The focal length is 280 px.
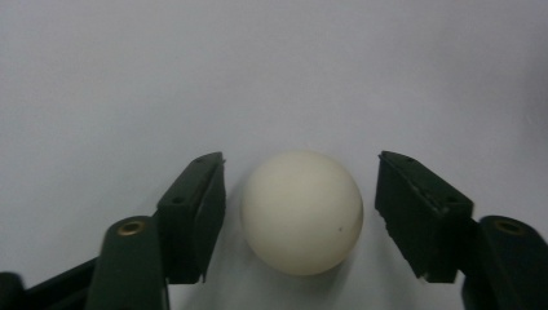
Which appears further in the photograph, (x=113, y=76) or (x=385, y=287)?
(x=113, y=76)

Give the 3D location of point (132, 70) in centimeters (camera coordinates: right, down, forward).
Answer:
(-7.8, -4.7, 15.4)

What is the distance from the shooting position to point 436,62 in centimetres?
18.4

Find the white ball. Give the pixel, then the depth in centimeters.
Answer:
(300, 213), 7.7 centimeters

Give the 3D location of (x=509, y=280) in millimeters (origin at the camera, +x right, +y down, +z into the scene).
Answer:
(42, 22, 50)

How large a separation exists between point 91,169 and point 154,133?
0.099 feet

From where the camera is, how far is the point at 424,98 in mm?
163

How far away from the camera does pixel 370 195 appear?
0.123 meters

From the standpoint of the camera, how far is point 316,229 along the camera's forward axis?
0.077 m

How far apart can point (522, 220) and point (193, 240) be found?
0.142m

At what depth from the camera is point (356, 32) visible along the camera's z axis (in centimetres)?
19.5

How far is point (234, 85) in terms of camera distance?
0.154 metres

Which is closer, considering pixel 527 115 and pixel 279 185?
pixel 279 185

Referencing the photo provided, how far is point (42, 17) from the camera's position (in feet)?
0.569

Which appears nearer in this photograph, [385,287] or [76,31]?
[385,287]

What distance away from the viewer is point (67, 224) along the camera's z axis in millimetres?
105

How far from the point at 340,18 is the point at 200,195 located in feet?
0.600

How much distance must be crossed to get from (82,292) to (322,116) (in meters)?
0.121
